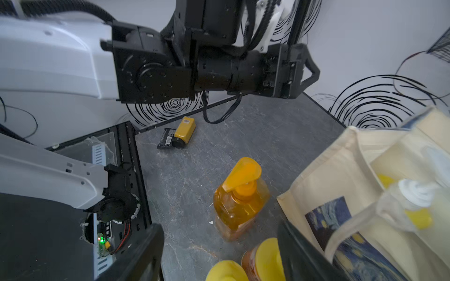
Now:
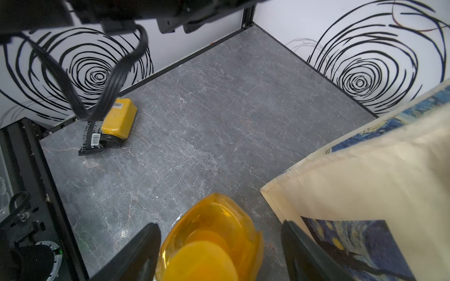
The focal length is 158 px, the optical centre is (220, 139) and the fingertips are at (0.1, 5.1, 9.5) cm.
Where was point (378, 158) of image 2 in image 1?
[337, 158]
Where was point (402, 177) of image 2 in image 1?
[348, 168]
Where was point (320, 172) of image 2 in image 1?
[314, 174]
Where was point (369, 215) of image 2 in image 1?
[337, 195]
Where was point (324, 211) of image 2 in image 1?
[316, 201]
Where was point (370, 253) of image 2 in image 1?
[338, 219]
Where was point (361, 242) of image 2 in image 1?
[334, 214]
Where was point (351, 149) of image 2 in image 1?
[325, 153]
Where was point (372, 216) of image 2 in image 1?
[338, 195]
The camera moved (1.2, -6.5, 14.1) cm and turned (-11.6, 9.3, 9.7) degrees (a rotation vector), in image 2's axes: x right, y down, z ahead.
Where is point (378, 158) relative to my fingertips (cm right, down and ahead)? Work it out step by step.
Match in image 1: (337, 158)
Lens distortion: small
Corrected for the turn = (337, 158) rotated by (11.6, -9.3, -9.7) degrees = (301, 110)
Parallax in x = 301 - 378 = -77 px
Pixels from centre = 301 - 220 = 81 px
Depth = (focal length × move right - pixels from centre × move ahead) / parallax = (158 × 1.2 - 81 × 14.1) / (-77) = (189.6 - 1142.1) / (-77) = -952.5 / (-77) = 12.4 cm
Right of the camera = (x - centre x) × depth / focal length = (378 - 220) × 12.4 / 158 = 12.4 cm
Down from the camera = (y - centre y) × depth / focal length = (158 - 139) × 12.4 / 158 = 1.5 cm
Offset = (right, down, depth) - fingertips = (12.4, 1.5, 12.4) - (0.1, 5.1, 9.5) = (12.3, -3.6, 2.9) cm
If I closed now, would that point be between the fingertips? no
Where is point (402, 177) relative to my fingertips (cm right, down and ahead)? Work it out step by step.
Match in image 1: (348, 168)
Lens distortion: small
Corrected for the turn = (348, 168) rotated by (11.6, -9.3, -9.7) degrees = (310, 117)
Parallax in x = 310 - 402 = -92 px
Pixels from centre = 310 - 220 = 90 px
Depth = (focal length × move right - pixels from centre × move ahead) / parallax = (158 × 1.2 - 90 × 14.1) / (-92) = (189.6 - 1269) / (-92) = -1079.4 / (-92) = 11.7 cm
Right of the camera ≈ 13.6 cm
Down from the camera ≈ 2.6 cm
Offset = (right, down, depth) - fingertips = (13.6, 2.6, 11.7) - (0.1, 5.1, 9.5) = (13.5, -2.5, 2.2) cm
If I closed now, would that point be between the fingertips? no
